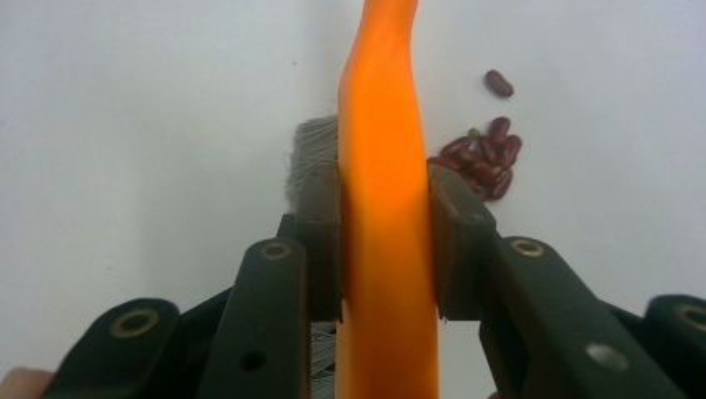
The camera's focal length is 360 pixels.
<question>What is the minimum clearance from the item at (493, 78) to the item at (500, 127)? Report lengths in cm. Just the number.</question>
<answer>1.2</answer>
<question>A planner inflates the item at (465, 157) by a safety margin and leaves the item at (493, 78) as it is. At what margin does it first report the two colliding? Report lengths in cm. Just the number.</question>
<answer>3.3</answer>
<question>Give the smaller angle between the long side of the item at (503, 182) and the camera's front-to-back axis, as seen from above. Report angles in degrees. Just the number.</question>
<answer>31</answer>
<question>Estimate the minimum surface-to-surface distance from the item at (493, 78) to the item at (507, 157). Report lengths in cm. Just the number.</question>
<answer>2.1</answer>
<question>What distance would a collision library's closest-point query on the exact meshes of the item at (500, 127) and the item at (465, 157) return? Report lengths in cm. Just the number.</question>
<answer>0.8</answer>
